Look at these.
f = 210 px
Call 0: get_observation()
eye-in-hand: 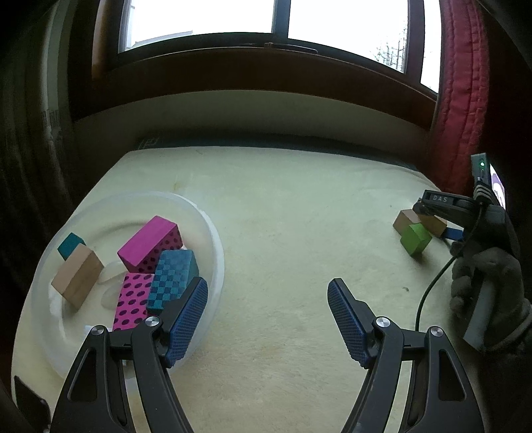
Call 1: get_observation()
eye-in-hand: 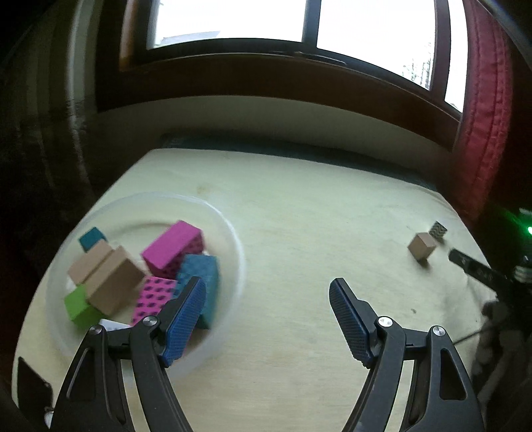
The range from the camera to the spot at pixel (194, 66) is 36.1 cm.
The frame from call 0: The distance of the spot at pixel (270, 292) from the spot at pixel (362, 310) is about 10.2 cm.
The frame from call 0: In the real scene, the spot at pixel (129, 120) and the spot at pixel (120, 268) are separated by 46.5 cm, point to point.
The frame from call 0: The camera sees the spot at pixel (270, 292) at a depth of 17.2 cm.
